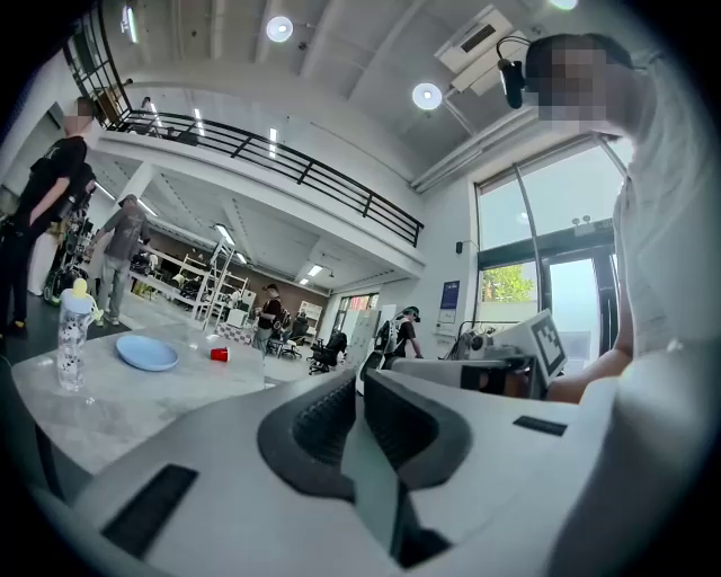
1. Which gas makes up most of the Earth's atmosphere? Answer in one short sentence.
Nitrogen makes up most of the Earth's atmosphere.
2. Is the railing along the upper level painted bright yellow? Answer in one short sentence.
No, the railing is black.
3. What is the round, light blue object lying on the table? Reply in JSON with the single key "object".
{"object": "plate"}
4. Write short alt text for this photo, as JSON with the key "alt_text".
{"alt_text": "Fisheye view past a gripper's dark jaws into a bright, high-ceilinged workspace with several people and a balcony"}
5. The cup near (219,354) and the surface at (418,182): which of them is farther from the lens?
surface at (418,182)
